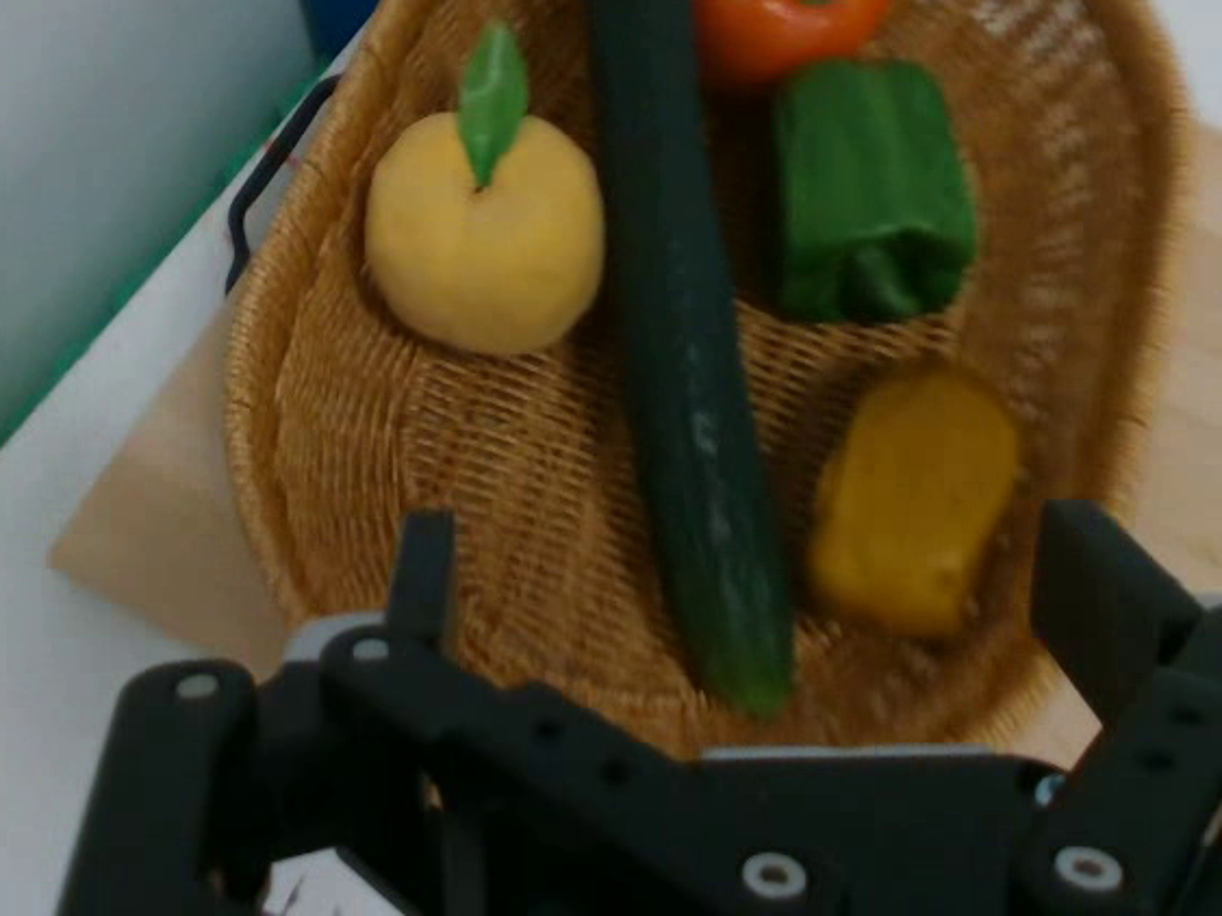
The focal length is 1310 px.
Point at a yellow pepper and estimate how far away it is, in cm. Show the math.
Position in the image: (912, 502)
Opposite edges: (866, 620), (960, 370)
Apparent size = √((960 - 866)² + (620 - 370)²) = 267 px
Physical size ≈ 8.4 cm
Depth = focal length × physical size / apparent size = 1310 × 8.4 / 267 = 41.2 cm
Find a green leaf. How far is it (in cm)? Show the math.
Position in the image: (493, 96)
Opposite edges: (493, 24), (493, 174)
Apparent size = 174 - 24 = 150 px
Physical size ≈ 5.0 cm
Depth = focal length × physical size / apparent size = 1310 × 5.0 / 150 = 43.7 cm
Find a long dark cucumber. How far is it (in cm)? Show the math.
Position in the image: (678, 350)
Opposite edges: (614, 306), (732, 286)
Apparent size = √((732 - 614)² + (306 - 286)²) = 120 px
Physical size ≈ 3.7 cm
Depth = focal length × physical size / apparent size = 1310 × 3.7 / 120 = 40.4 cm
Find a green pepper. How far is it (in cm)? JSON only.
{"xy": [873, 192], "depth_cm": 41.6}
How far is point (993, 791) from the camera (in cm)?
11.5
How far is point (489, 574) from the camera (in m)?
0.431
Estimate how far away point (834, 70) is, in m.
0.440
